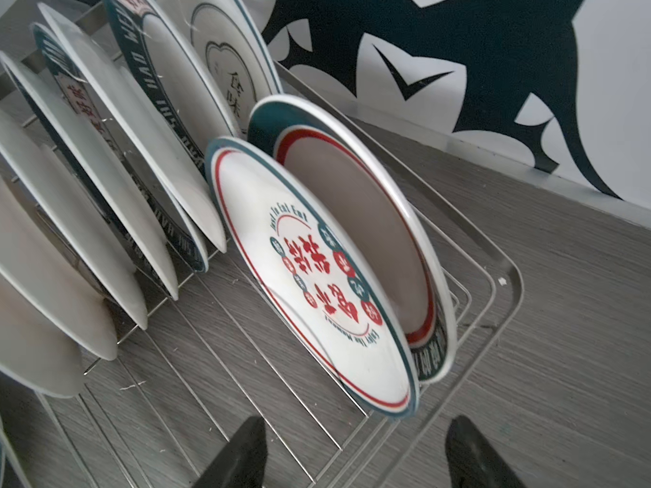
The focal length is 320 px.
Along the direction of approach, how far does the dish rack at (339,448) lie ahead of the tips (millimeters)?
Around 111mm
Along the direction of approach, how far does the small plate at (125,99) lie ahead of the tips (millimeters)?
Around 134mm
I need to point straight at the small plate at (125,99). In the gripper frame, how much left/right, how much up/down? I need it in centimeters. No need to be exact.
Left by 13cm, then up by 8cm
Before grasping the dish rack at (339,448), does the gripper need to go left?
Yes
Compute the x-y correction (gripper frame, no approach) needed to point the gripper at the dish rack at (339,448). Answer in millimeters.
Left by 15mm, then down by 179mm
